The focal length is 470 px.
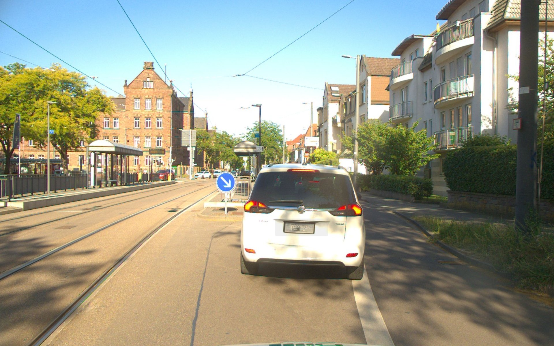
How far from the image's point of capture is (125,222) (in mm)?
13939

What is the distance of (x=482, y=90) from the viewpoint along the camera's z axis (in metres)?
24.9

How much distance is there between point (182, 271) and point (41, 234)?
5796mm

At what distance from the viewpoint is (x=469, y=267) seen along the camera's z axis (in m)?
7.96

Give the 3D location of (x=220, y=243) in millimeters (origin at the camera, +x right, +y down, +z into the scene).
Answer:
(-1307, 1485, 9924)

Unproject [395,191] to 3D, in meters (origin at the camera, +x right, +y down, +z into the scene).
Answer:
(6.42, 1.12, 26.26)

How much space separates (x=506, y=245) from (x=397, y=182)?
18005 millimetres

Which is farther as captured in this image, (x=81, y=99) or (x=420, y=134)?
(x=81, y=99)

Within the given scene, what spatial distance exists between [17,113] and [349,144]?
1526 inches

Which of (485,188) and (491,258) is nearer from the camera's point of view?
(491,258)

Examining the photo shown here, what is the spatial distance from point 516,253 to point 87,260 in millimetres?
7344

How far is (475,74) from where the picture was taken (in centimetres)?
2563

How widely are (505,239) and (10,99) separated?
57444 mm

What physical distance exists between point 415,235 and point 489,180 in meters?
5.65

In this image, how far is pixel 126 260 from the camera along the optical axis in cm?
796

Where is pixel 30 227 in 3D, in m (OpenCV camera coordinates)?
(-6.90, 1.50, 12.81)

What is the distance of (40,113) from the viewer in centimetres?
5082

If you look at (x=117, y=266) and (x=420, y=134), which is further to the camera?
(x=420, y=134)

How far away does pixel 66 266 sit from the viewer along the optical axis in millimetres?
7513

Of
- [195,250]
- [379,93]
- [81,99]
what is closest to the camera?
[195,250]

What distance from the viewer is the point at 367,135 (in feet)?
112

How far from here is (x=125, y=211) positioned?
17.5 meters

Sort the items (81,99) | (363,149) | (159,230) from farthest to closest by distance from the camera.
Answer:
1. (81,99)
2. (363,149)
3. (159,230)
